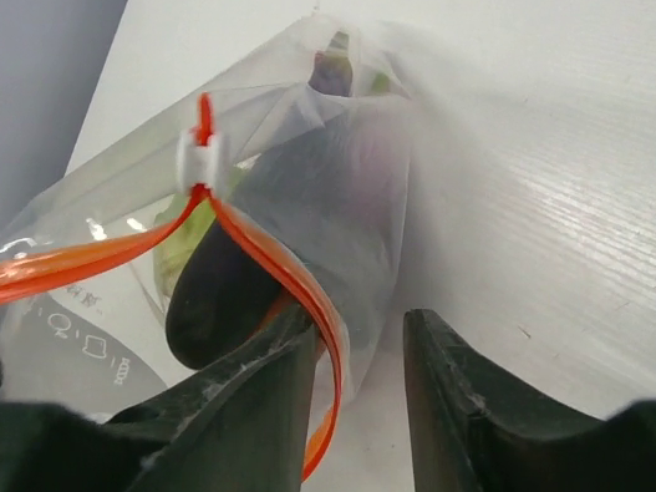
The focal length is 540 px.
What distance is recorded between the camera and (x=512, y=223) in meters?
0.278

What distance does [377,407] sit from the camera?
31.4 cm

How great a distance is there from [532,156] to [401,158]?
0.246ft

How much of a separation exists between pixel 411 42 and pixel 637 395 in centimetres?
23.7

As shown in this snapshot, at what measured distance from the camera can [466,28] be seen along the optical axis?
0.311m

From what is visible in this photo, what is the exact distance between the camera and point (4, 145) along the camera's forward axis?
1.900 ft

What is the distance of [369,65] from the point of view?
1.097 feet

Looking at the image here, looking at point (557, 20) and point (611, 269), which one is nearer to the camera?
point (611, 269)

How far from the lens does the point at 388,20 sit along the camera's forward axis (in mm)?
347

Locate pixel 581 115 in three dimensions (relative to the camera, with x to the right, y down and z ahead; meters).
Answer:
(0.129, -0.066, 0.263)

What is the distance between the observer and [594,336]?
9.66 inches

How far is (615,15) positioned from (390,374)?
22.5 centimetres

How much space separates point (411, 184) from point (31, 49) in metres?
0.446

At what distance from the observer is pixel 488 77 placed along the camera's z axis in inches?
11.73

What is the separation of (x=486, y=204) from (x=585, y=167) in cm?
5.4

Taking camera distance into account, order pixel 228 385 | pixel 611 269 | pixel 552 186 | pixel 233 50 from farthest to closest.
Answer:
1. pixel 233 50
2. pixel 552 186
3. pixel 611 269
4. pixel 228 385

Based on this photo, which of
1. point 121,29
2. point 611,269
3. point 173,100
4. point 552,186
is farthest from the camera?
point 121,29

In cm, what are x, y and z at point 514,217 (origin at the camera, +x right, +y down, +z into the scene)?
(9.9, -1.5, 27.8)

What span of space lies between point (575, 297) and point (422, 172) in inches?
4.46

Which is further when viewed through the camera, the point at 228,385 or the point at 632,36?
the point at 632,36

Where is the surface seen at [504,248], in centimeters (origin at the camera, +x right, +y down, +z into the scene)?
(9.4, 0.1, 27.9)

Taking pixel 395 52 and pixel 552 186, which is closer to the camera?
pixel 552 186

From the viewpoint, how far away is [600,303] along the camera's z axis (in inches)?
9.67
